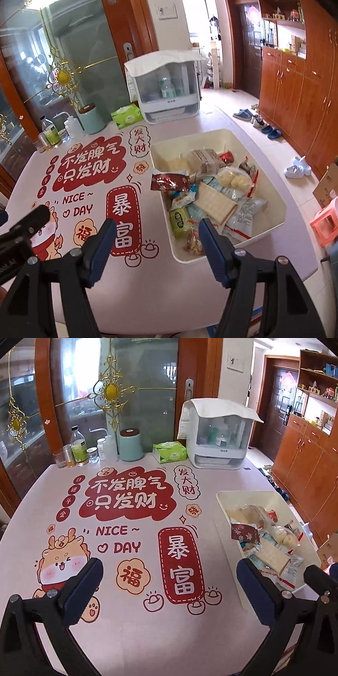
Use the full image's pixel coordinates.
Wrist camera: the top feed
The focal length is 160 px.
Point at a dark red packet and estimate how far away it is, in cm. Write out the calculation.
Position in the image: (170, 182)
Edge pixels: (151, 182), (190, 182)
Apparent span = 190 - 151 = 39 px
True span ≈ 7.8 cm
Distance from the camera = focal length * true span / apparent span = 160 * 7.8 / 39 = 32.0 cm
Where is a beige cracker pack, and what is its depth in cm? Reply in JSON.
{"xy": [214, 205], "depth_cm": 29.8}
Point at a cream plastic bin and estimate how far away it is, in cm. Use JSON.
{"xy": [269, 187], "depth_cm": 27.5}
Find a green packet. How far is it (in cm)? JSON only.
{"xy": [179, 219], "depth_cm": 32.3}
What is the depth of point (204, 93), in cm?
246.2
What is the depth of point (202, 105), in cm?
69.0
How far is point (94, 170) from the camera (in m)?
0.519
